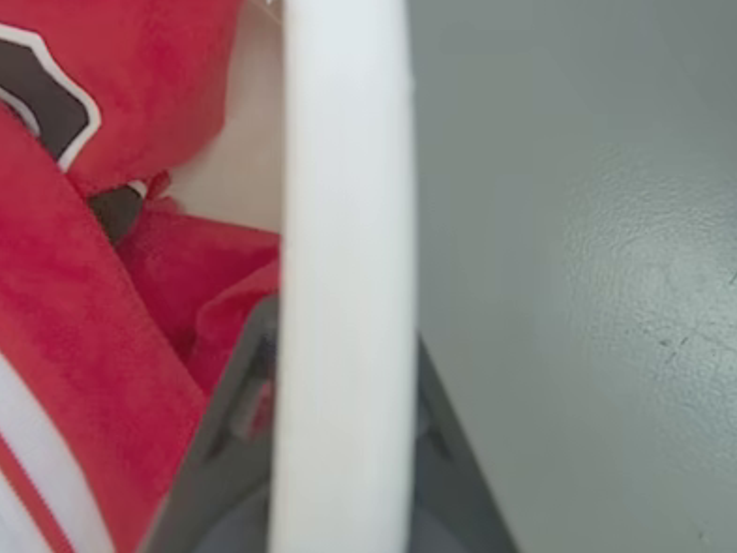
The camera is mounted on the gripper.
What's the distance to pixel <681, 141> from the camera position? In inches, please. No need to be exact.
The z-distance from the camera to pixel <681, 141> is 15 inches.
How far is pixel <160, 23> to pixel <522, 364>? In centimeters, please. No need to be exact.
As the crow flies, pixel <160, 23> to pixel <522, 364> is 25 centimeters.
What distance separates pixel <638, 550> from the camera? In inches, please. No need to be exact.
Seen from the camera, pixel <638, 550> lies at a depth of 15 inches.
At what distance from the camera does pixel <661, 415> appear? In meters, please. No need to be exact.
In camera coordinates, pixel <661, 415> has a depth of 0.38 meters.
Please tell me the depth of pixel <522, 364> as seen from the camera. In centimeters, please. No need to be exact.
Along the camera's viewing axis, pixel <522, 364> is 39 centimeters out.
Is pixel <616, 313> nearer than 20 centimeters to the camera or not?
No
